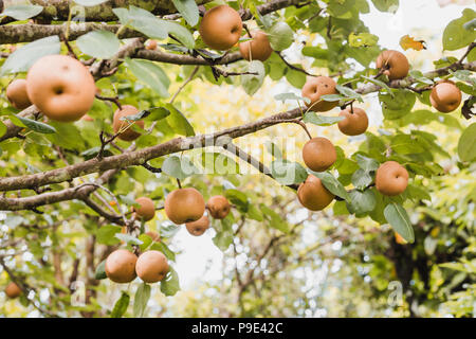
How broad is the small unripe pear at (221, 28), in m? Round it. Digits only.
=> 0.08
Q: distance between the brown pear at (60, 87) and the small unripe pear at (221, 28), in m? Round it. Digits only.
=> 0.35
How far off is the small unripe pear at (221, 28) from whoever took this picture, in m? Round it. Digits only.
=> 1.08
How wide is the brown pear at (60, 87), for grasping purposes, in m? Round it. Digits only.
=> 0.08
